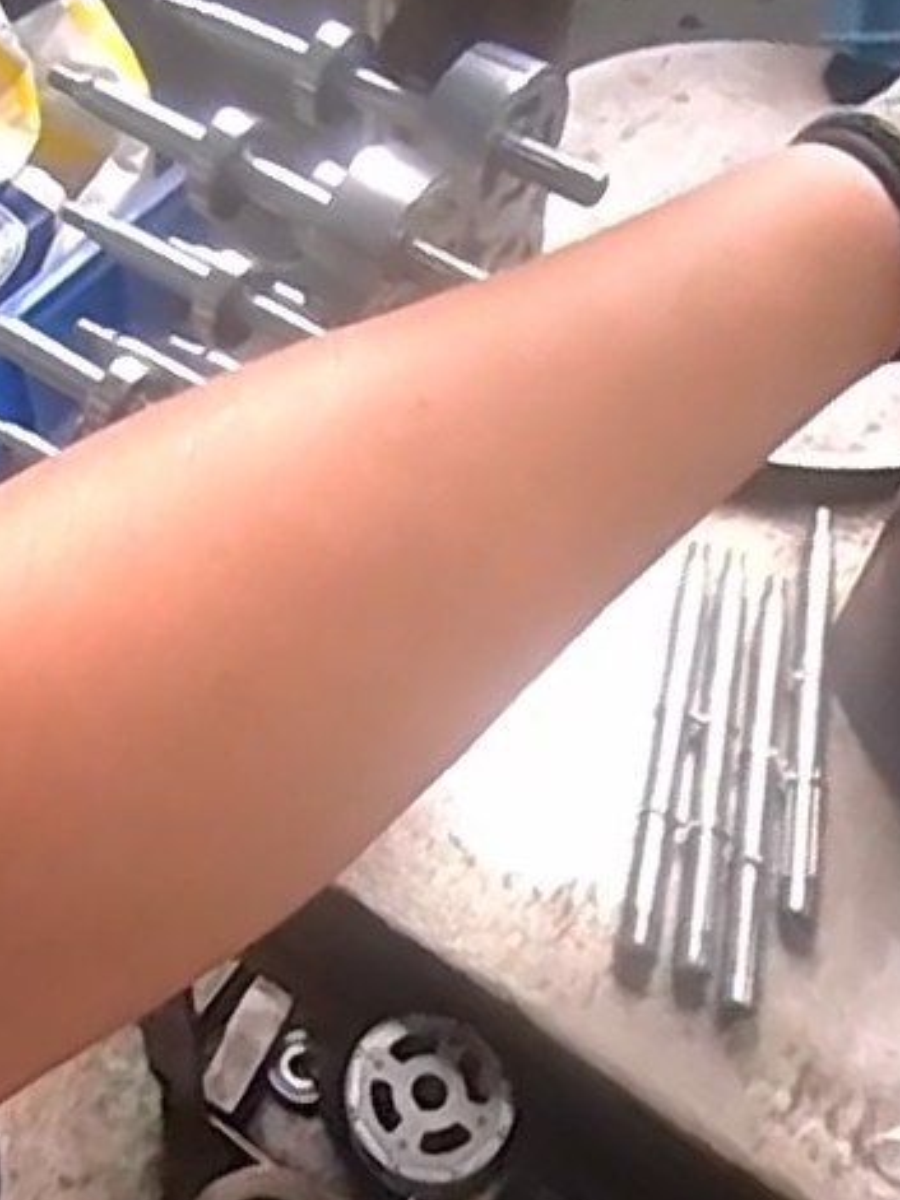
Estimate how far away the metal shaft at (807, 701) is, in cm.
51.9
